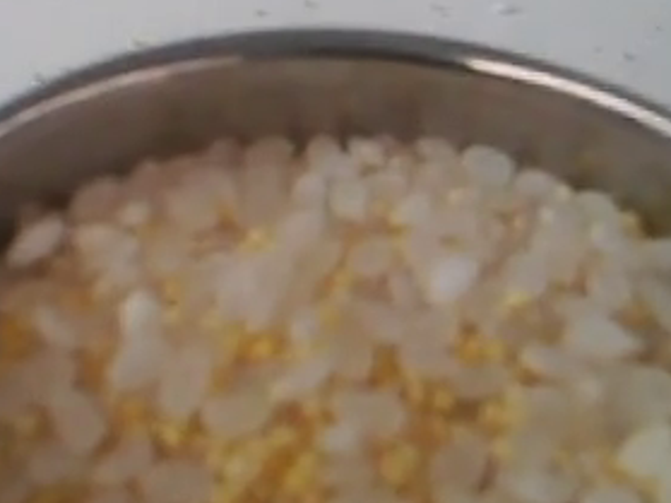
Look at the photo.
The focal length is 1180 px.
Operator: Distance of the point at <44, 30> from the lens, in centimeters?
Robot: Close to 21.4 cm.
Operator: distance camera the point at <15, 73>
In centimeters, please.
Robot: I'd estimate 20.3 cm.
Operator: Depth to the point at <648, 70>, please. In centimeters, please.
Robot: That's 22.2 cm.
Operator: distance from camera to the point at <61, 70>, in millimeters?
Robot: 205 mm, roughly.
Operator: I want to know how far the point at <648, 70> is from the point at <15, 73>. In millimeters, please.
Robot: Approximately 115 mm.
